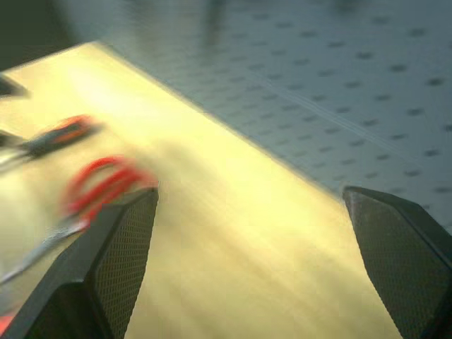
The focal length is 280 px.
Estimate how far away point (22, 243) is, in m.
0.262
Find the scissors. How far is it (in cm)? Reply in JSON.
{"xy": [75, 222], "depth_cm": 27.7}
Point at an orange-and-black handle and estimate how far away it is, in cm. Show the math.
Pixel: (78, 127)
Edge pixels: (27, 152), (92, 119)
Span in the image = √((92 - 27)² + (152 - 119)²) = 73 px
Physical span ≈ 8.8 cm
Distance = focal length · physical span / span in the image = 280 · 8.8 / 73 = 33.8 cm
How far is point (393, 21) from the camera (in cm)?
17.7
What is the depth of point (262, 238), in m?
0.279
